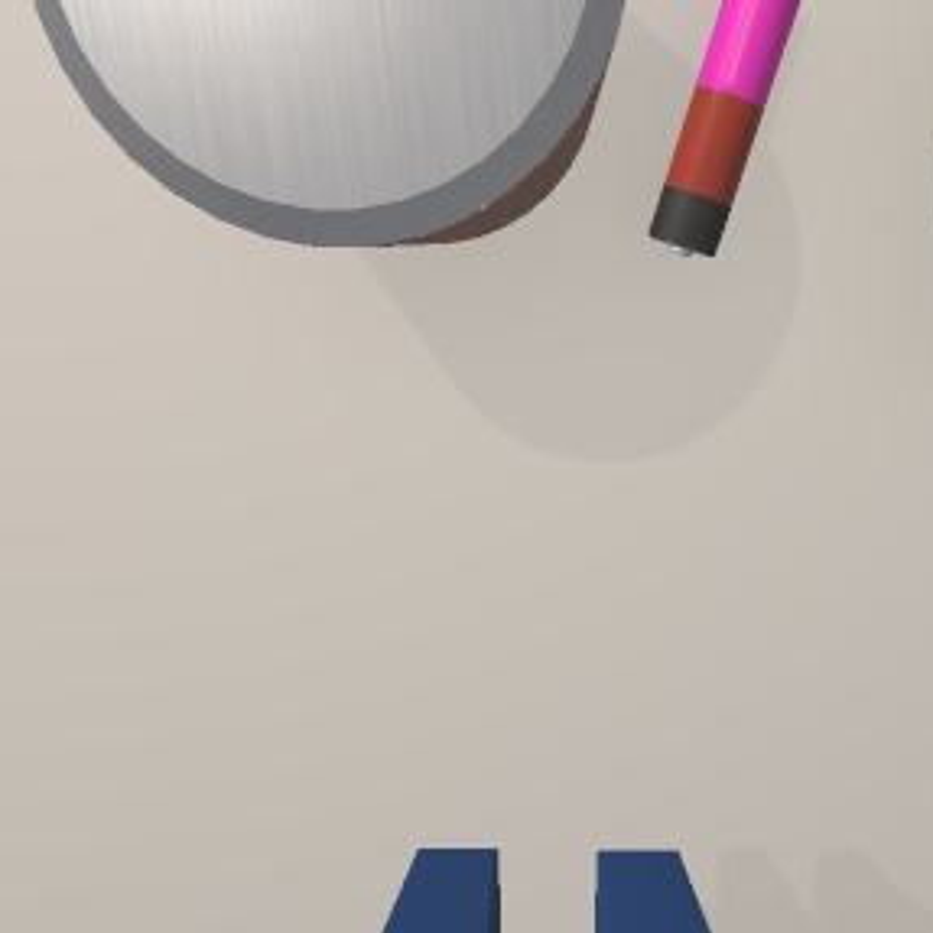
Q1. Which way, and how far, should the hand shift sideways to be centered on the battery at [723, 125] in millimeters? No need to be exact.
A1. 33 mm to the right

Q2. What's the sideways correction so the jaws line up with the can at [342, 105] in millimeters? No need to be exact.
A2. 22 mm to the left

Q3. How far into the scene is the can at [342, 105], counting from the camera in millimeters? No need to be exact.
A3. 132 mm

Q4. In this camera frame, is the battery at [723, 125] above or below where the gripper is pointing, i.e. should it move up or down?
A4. up

